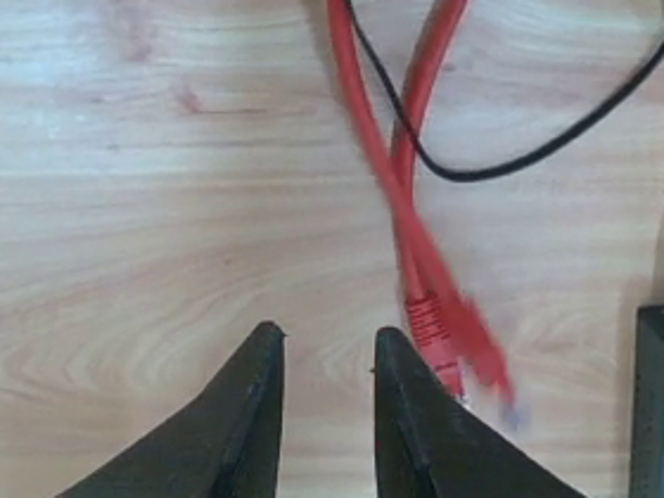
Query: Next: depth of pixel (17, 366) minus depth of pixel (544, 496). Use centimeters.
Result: About 21.0 cm.
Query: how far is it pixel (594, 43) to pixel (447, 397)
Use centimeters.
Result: Approximately 18.5 cm.
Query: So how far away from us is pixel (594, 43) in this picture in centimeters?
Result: Depth: 27.0 cm.
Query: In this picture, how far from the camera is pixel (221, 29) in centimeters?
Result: Roughly 25.5 cm from the viewpoint.
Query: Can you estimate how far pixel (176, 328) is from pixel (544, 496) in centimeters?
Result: ~22.2 cm
